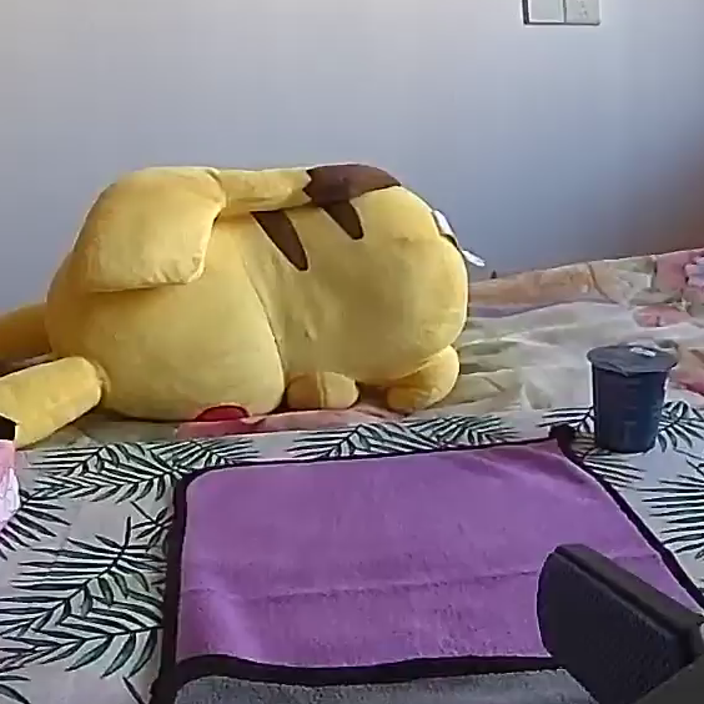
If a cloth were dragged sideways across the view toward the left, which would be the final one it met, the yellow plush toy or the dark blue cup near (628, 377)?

The yellow plush toy.

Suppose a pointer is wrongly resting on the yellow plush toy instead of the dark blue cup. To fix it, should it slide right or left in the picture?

Right.

